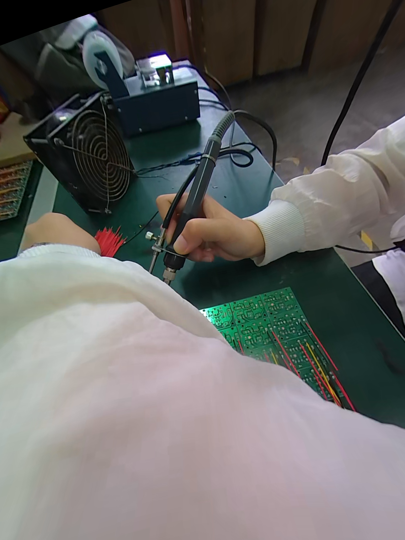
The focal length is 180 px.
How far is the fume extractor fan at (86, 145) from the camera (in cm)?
28.3
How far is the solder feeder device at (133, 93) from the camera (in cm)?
40.4
